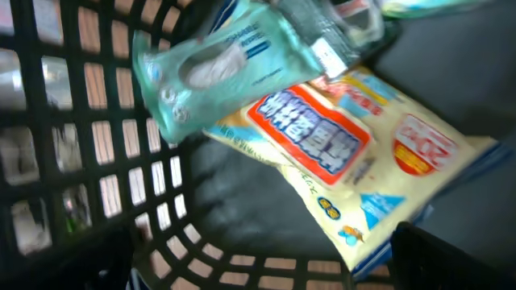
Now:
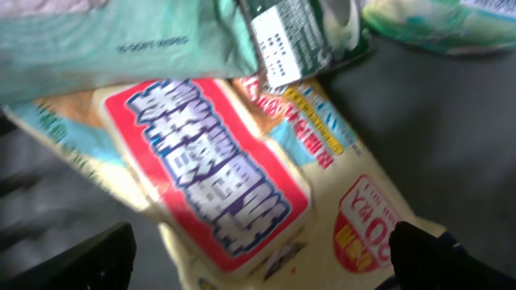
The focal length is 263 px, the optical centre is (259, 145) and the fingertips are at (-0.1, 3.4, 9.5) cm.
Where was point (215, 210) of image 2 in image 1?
[317, 151]
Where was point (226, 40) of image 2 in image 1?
[300, 62]
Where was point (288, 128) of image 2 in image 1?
[348, 98]
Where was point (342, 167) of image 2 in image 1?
[389, 112]
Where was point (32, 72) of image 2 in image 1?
[220, 106]
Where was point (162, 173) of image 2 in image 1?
[285, 139]
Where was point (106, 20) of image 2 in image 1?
[246, 73]
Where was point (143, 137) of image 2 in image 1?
[270, 124]
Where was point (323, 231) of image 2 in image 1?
[386, 152]
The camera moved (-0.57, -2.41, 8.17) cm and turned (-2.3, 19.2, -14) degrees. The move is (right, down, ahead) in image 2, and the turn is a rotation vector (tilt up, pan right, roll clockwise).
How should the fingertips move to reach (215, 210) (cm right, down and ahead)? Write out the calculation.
Same point in image 1: (317, 151)
Lens distortion: small
Without the rotation = (317, 151) rotated by (2.3, -19.2, 14) degrees = (227, 143)
Disparity in y = 143 - 210 = -67 px
Pixels from centre = 143 - 145 = -2 px
Depth = (focal length · move down - pixels from centre · move ahead) / disparity = (263 · (-2.41) - (-2) · 8.17) / (-67) = (-633.83 - (-16.34)) / (-67) = -617.49 / (-67) = 9.2 cm
Right of the camera = (x - centre x) · depth / focal length = (215 - 259) · 9.2 / 263 = -1.5 cm
Down from the camera = (y - centre y) · depth / focal length = (210 - 145) · 9.2 / 263 = 2.3 cm
From the fingertips = (right, down, depth) - fingertips = (-1.5, 2.3, 9.2) - (-0.1, 3.4, 9.5) = (-1.4, -1.1, -0.3) cm
Between the fingers? maybe
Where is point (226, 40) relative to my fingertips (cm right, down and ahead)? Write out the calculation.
Same point in image 1: (300, 62)
Lens distortion: small
Without the rotation = (300, 62) rotated by (2.3, -19.2, 14) degrees = (232, 53)
Disparity in y = 53 - 40 = 13 px
Pixels from centre = 53 - 145 = -92 px
Depth = (focal length · move down - pixels from centre · move ahead) / disparity = (263 · (-2.41) - (-92) · 8.17) / 13 = (-633.83 - (-751.64)) / 13 = 117.81 / 13 = 9.1 cm
Right of the camera = (x - centre x) · depth / focal length = (226 - 259) · 9.1 / 263 = -1.1 cm
Down from the camera = (y - centre y) · depth / focal length = (40 - 145) · 9.1 / 263 = -3.6 cm
From the fingertips = (right, down, depth) - fingertips = (-1.1, -3.6, 9.1) - (-0.1, 3.4, 9.5) = (-1.0, -7.0, -0.4) cm
Between the fingers? no
